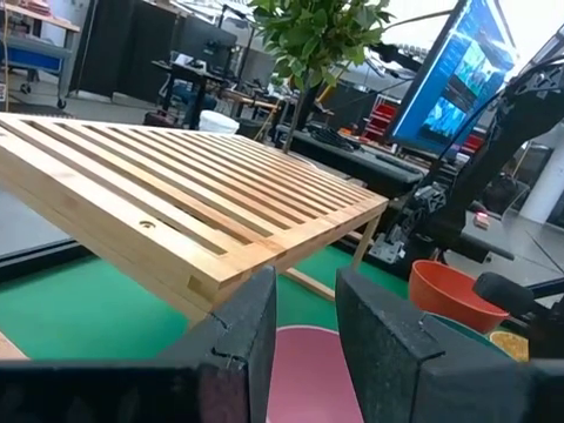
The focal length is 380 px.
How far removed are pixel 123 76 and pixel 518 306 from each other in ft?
19.577

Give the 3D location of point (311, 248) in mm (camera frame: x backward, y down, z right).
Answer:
(-278, 27, 22)

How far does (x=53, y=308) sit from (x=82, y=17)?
5.492 m

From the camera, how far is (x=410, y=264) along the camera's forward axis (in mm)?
745

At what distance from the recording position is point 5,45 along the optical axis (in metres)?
2.717

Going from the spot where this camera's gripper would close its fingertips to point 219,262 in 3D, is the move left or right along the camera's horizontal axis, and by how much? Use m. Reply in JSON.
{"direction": "left", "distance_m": 0.038}

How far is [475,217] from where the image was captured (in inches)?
51.62

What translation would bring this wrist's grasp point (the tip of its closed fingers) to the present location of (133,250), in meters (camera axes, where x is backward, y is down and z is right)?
(-0.080, 0.000, -0.082)

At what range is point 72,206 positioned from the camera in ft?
0.675

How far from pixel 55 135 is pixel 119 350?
192 millimetres

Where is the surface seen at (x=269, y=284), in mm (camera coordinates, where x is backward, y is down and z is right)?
(-91, 18, -3)

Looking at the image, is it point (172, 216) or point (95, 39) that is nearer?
point (172, 216)

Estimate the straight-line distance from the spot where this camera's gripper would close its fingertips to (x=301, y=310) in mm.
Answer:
409

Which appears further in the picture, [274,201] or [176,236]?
[274,201]

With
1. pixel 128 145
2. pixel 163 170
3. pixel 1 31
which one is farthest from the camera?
pixel 1 31

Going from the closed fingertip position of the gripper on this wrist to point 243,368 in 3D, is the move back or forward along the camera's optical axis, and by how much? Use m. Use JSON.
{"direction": "back", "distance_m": 0.053}

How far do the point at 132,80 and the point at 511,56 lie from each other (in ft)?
17.111

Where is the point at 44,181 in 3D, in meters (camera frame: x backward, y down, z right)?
(-0.214, -0.017, -0.137)

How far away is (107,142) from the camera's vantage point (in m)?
0.310

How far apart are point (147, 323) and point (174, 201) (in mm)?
194

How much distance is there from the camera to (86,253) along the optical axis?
0.450 m

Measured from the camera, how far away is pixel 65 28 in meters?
4.323

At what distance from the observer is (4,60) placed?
109.47 inches

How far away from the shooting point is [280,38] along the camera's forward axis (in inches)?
24.10

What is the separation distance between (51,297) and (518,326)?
28.65 inches

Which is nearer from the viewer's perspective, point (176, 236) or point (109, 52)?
point (176, 236)

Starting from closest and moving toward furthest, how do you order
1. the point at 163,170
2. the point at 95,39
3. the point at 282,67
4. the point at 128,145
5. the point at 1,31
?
the point at 163,170 < the point at 128,145 < the point at 282,67 < the point at 1,31 < the point at 95,39
